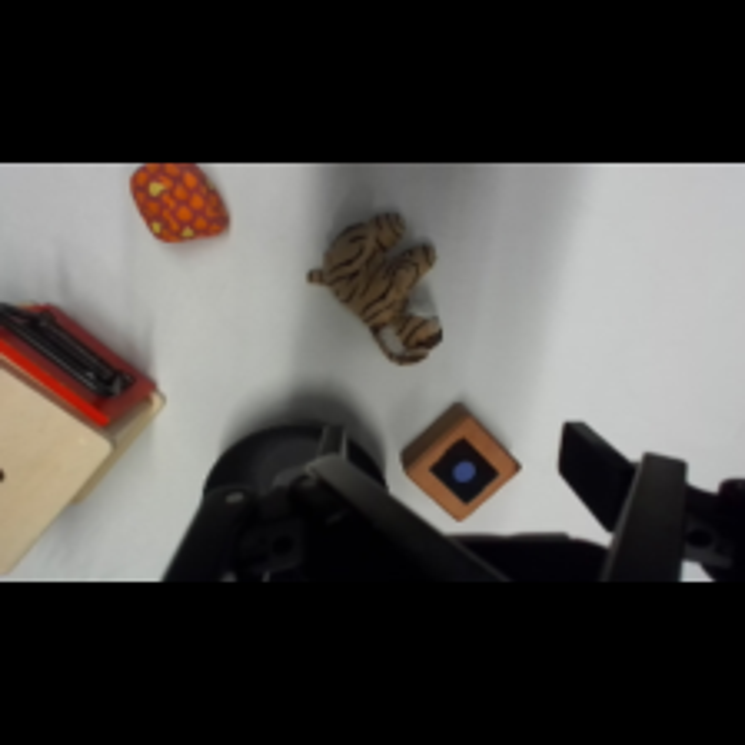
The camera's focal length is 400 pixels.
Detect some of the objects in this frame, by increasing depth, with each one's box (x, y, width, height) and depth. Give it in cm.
- wooden box: [0, 359, 163, 216]; 30.1 cm
- orange patterned beanbag: [130, 163, 99, 80]; 31.0 cm
- tiger plush toy: [309, 213, 133, 153]; 33.0 cm
- orange wooden block: [402, 406, 120, 116]; 40.9 cm

